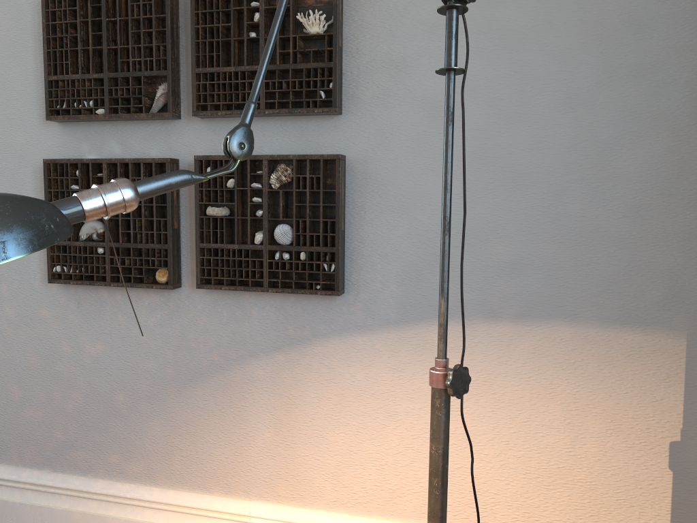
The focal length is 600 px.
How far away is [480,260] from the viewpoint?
5.68 ft

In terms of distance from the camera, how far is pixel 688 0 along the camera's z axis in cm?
157

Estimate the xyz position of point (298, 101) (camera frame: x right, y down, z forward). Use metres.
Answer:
(-0.15, -0.46, 1.79)

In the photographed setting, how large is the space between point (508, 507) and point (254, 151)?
130cm

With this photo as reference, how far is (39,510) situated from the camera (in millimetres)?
2093

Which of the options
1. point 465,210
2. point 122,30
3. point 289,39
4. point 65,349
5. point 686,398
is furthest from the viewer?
point 65,349

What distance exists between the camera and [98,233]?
6.47ft

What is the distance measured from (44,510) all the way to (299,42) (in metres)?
1.79

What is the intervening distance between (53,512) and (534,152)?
197 cm

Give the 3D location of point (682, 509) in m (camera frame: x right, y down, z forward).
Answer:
(0.90, 0.68, 1.63)

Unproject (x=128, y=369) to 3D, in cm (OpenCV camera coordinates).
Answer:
(-74, 38, 203)

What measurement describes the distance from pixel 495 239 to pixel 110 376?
4.43 ft

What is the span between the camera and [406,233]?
178cm

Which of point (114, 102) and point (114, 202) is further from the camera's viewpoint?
point (114, 102)

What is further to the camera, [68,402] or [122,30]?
[68,402]

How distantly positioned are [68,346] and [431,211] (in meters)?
1.33

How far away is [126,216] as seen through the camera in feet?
6.46

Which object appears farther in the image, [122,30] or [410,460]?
[122,30]

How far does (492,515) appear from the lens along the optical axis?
1.75 m

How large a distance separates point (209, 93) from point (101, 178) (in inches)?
18.9

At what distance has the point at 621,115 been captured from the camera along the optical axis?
5.32ft

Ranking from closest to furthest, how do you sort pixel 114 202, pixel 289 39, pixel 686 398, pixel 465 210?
pixel 114 202
pixel 465 210
pixel 686 398
pixel 289 39

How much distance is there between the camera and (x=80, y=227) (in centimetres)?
203
